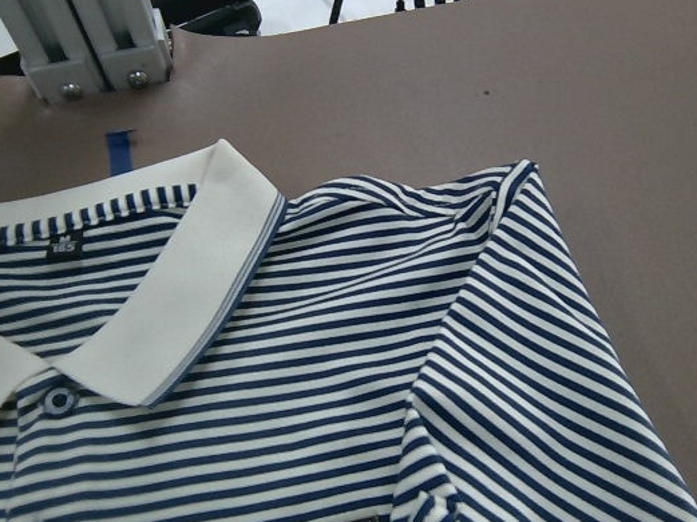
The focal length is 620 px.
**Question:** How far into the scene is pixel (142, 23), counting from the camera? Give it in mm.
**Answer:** 299 mm

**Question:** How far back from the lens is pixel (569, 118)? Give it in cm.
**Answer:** 30.8 cm

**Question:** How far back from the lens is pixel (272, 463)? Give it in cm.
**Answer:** 21.7 cm

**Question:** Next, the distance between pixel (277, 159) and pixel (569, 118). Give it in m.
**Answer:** 0.147 m

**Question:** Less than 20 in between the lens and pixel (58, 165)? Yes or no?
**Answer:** Yes

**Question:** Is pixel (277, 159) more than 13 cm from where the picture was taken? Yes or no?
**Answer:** Yes

